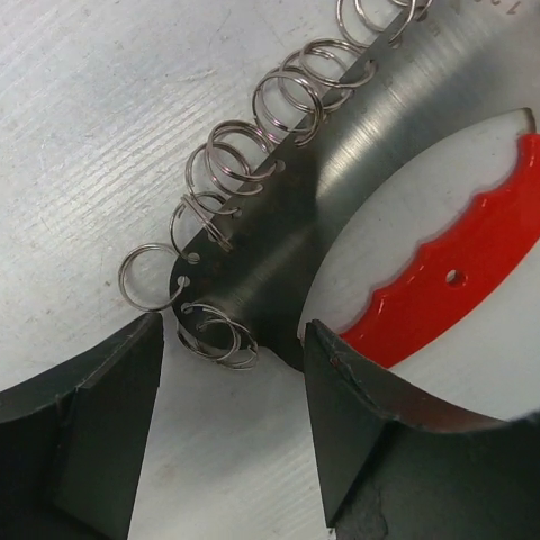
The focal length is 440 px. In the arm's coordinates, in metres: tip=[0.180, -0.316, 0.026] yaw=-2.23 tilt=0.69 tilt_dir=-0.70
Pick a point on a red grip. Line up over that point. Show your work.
Red grip: at (455, 270)
Going straight down, the gripper lands at: (231, 318)
Error right in the image ≈ 0.079 m
Error up in the image ≈ 0.018 m
Image right, in the arm's axes = (cos(yaw), sin(yaw)) = (cos(-2.23), sin(-2.23)) = (-0.612, -0.790)
Image up, in the arm's axes = (-sin(yaw), cos(yaw)) = (0.790, -0.612)
Move = error right × image right + error up × image up = 0.079 × (-0.612, -0.790) + 0.018 × (0.790, -0.612) = (-0.034, -0.073) m
Goal = tip + move = (0.180, -0.316) + (-0.034, -0.073) = (0.146, -0.389) m
Distance to move = √((-0.034)² + (-0.073)²) = 0.081 m
Already lined up (within 0.02 m)? 0.081 ≥ 0.02, so no
